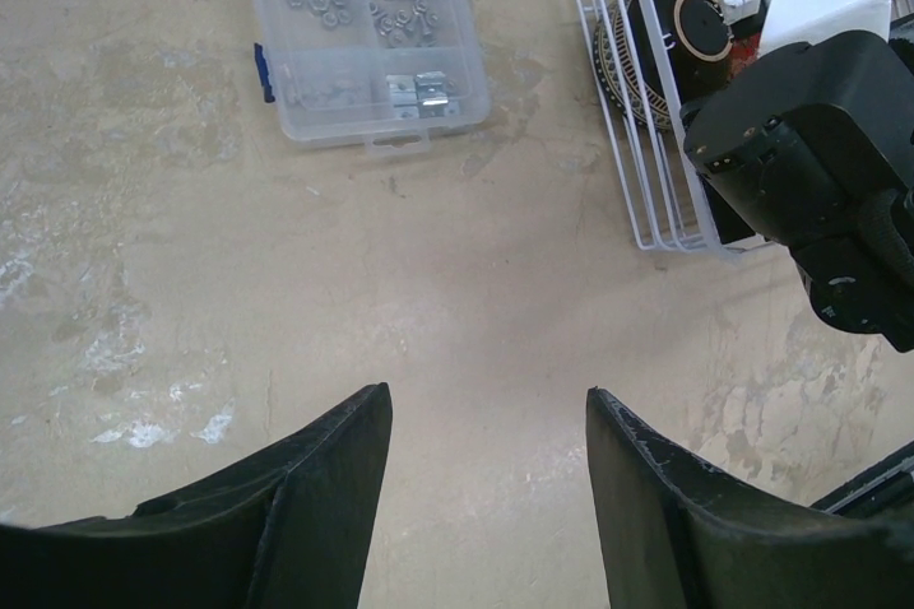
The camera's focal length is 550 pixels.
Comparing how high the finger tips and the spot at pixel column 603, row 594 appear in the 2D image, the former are higher.
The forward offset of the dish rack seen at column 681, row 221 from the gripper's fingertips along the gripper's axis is 281 millimeters.
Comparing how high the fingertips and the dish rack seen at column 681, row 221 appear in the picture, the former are lower.
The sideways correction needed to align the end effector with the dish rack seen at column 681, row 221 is 147 millimeters to the right.
